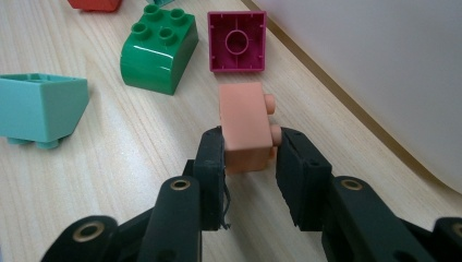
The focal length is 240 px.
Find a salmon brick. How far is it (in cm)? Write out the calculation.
Position in the image: (245, 122)
Edge pixels: (223, 128), (271, 125)
Size in the image = √((271 - 223)² + (128 - 125)²) = 48 px
Actual size ≈ 1.8 cm
Depth = focal length · actual size / size in the image = 240 · 1.8 / 48 = 9.0 cm
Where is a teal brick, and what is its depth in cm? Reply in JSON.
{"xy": [39, 106], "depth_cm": 11.0}
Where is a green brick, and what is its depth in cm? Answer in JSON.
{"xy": [158, 46], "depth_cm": 13.1}
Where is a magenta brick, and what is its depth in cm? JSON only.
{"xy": [236, 40], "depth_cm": 13.7}
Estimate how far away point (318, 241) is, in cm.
10.4
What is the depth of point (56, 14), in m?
0.173
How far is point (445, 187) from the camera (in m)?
0.114
